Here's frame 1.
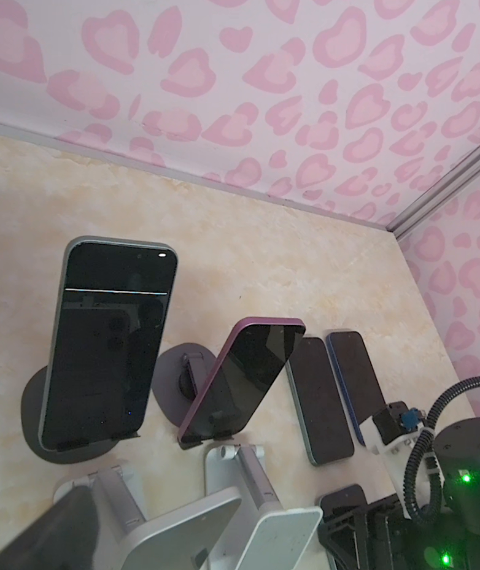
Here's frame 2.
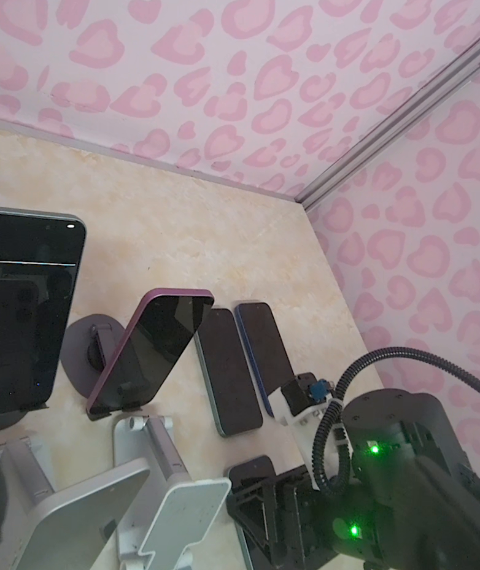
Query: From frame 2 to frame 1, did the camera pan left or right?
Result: Left
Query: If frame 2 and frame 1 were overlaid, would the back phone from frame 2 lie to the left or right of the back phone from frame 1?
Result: Left
